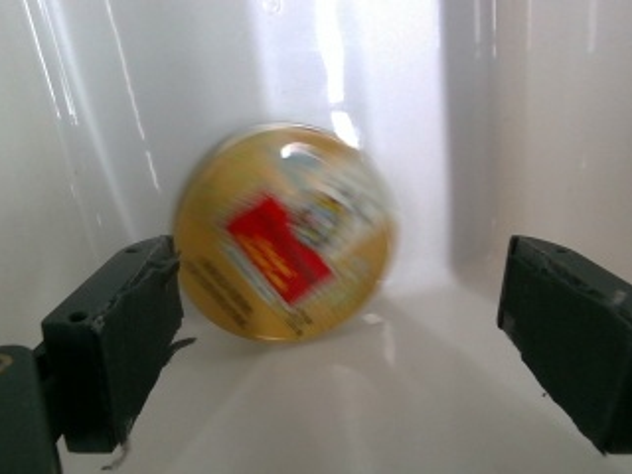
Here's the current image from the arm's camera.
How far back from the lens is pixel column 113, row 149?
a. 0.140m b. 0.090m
a. 0.140m
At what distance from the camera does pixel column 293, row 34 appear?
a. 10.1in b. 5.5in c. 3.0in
b. 5.5in
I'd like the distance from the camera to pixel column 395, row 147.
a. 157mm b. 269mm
a. 157mm
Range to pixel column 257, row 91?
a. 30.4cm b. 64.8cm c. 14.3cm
c. 14.3cm
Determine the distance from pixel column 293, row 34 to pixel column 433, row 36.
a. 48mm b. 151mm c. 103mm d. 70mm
a. 48mm
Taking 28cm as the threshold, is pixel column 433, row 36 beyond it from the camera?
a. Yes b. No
b. No
